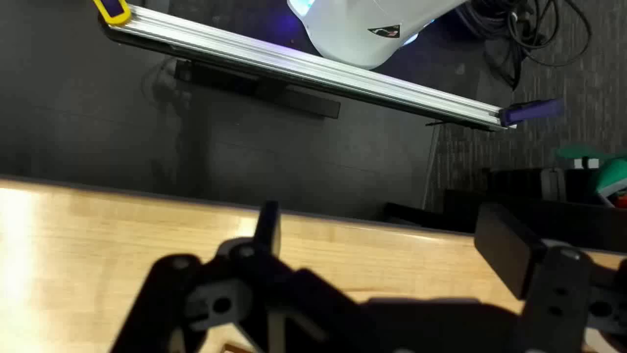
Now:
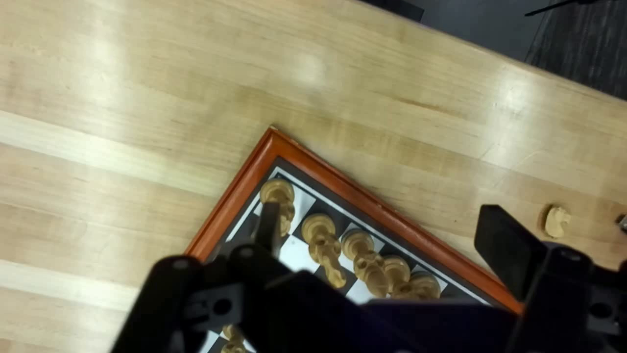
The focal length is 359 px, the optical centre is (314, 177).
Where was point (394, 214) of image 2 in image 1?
out of view
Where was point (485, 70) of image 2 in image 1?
[405, 248]
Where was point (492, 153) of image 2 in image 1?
hidden
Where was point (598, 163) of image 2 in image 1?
[511, 299]
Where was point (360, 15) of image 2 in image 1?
[292, 229]
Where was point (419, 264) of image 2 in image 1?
out of view
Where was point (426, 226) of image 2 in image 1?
out of view
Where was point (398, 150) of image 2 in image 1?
hidden
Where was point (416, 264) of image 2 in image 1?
out of view
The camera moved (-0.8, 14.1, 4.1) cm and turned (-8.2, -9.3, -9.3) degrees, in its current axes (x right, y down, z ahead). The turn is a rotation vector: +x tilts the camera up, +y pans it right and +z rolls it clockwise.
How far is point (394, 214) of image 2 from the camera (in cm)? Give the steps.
Match in image 1: out of view, so can't triangulate
Depth by eye: about 33.6 cm
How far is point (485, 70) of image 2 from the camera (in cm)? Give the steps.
Match in image 1: (405, 248)
Lens distortion: small
With the camera's turn undone = (405, 248) rotated by (8.2, 9.3, 9.3) degrees = (458, 217)
Shift in y = 217 - 70 = 147 px
Pixels from centre = 217 - 177 = 40 px
Depth = (focal length * move down - pixels from centre * move ahead) / shift = (359 * 14.1 - 40 * 4.1) / 147 = (5061.9 - 164) / 147 = 4897.9 / 147 = 33.3 cm
